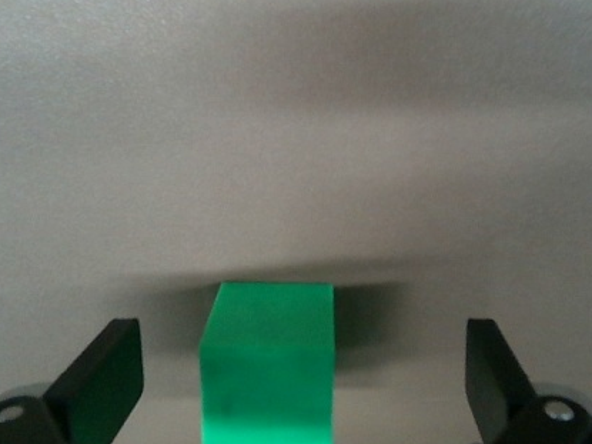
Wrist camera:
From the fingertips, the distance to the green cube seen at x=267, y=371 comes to 34 mm.
